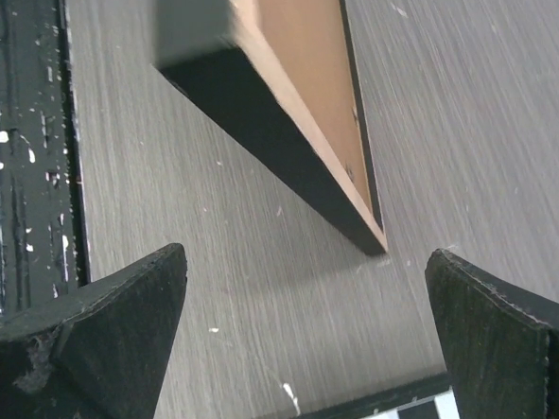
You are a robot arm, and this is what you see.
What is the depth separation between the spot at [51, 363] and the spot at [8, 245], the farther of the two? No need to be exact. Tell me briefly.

Roughly 12 inches.

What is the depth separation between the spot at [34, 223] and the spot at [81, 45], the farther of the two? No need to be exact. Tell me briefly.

Roughly 2 inches.

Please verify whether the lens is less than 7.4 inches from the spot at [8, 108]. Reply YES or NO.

NO

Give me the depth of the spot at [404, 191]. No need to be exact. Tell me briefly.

I'd say 16 inches.

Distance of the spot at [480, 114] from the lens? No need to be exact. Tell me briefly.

Estimated at 18 inches.

